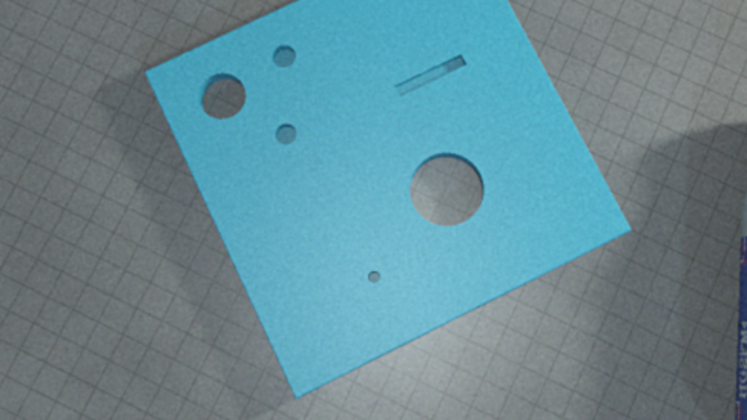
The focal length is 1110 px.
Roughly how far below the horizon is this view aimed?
82 deg.

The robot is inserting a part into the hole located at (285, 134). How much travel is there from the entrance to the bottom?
0.6 centimeters.

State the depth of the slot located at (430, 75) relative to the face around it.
0.4 centimeters.

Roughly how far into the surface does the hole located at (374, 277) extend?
0.8 centimeters.

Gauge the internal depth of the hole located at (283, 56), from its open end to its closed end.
0.7 centimeters.

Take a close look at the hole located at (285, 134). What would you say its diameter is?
0.9 centimeters.

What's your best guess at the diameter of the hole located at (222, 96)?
1.9 centimeters.

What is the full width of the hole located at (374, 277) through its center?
0.5 centimeters.

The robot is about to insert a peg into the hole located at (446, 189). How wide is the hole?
3.0 centimeters.

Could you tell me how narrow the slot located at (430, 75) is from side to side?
0.5 centimeters.

